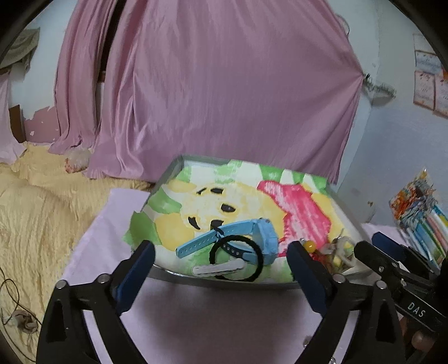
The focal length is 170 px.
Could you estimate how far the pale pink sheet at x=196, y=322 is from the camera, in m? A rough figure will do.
0.12 m.
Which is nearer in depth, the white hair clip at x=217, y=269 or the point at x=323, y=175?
The white hair clip at x=217, y=269.
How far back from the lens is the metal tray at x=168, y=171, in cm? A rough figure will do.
27 cm.
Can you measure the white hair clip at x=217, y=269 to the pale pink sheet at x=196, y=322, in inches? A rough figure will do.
2 in.
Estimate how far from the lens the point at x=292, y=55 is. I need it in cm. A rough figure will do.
66 cm.
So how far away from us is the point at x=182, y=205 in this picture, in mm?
245 mm.
